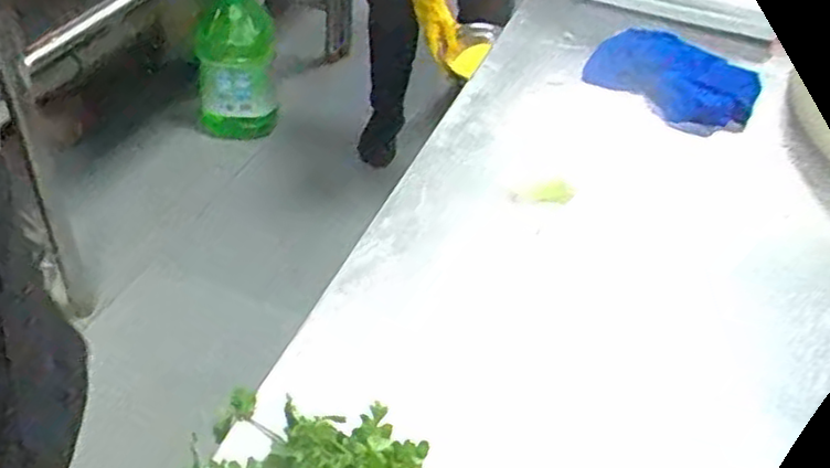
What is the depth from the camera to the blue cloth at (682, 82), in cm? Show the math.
Edges: (597, 46), (750, 117)
Physical size across the line of sight ≈ 18.0 cm
Size in the image = √((750 − 597)² + (117 − 46)²) = 169 px
Focal length ≈ 780 px
Distance = focal length × physical size / size in the image = 780 × 18.0 / 169 = 83.1 cm
